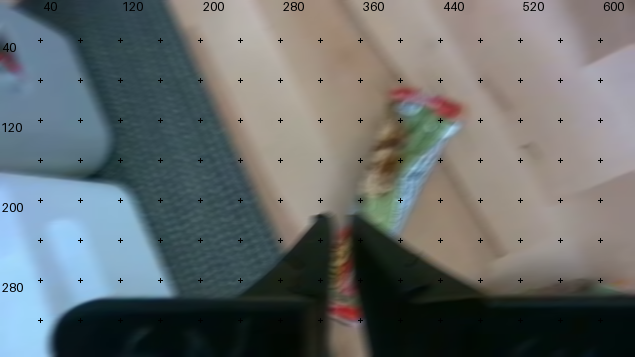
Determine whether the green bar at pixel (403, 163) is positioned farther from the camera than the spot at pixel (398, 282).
Yes.

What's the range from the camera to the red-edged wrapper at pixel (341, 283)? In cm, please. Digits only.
16.8

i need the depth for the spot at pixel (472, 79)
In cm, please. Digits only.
17.3

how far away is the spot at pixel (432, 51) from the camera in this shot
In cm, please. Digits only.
17.9

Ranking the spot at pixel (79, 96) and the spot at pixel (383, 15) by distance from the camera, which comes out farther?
spot at pixel (79, 96)

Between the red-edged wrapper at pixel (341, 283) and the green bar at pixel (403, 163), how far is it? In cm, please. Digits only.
7.0

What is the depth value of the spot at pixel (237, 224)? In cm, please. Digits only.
21.3

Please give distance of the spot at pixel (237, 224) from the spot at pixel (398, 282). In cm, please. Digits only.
16.4

